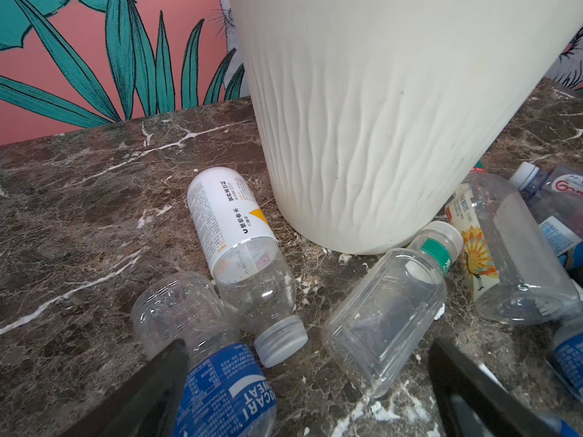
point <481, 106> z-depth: 0.133 m
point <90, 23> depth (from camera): 0.379 m
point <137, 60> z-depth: 0.427 m
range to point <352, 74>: 0.125 m
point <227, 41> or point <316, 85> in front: point <316, 85>
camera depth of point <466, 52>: 0.107 m
